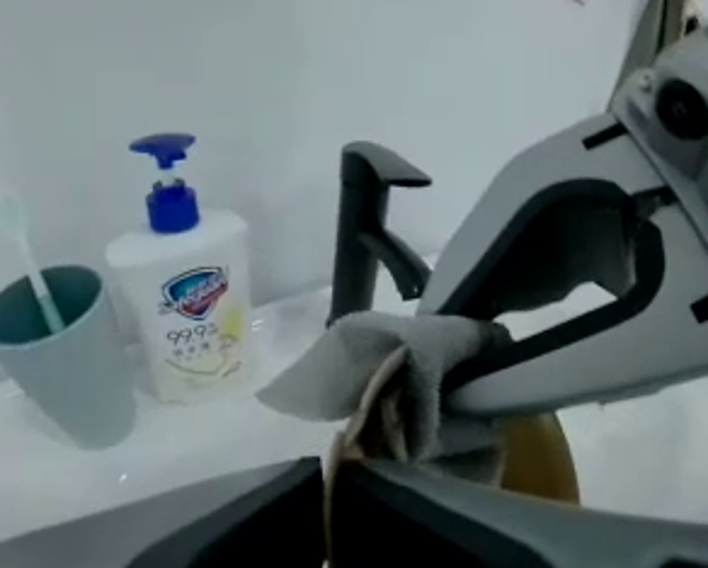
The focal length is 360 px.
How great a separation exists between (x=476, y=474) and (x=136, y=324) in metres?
0.21

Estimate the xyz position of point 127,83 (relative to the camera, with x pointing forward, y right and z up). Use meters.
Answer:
(0.233, -0.174, 0.157)

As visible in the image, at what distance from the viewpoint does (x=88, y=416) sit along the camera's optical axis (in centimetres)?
19.9

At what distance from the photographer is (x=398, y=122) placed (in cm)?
37.8

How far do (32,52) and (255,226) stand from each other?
0.24 meters

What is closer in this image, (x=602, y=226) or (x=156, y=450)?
(x=602, y=226)

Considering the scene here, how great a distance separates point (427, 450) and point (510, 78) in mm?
480

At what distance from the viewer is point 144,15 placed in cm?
21.4

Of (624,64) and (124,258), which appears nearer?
(124,258)

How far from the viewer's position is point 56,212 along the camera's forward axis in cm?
24.7

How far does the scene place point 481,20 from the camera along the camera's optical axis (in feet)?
1.19

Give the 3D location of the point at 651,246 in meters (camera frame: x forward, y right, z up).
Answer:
(0.095, 0.089, 0.011)

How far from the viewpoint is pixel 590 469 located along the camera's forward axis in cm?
26.9

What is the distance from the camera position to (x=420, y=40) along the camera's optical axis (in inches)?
13.47

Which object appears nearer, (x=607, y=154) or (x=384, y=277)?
(x=607, y=154)

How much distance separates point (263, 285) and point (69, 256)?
19.4 cm

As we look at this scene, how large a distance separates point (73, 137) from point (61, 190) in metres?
0.05

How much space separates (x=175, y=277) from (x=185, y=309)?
25 mm

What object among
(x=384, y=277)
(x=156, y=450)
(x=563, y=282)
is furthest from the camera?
(x=384, y=277)

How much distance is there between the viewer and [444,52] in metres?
0.36

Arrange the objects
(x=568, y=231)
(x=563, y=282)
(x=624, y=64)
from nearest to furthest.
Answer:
(x=568, y=231), (x=563, y=282), (x=624, y=64)

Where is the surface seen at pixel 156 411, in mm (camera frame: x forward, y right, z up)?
(263, -158, -104)

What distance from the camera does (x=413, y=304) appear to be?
40.8cm
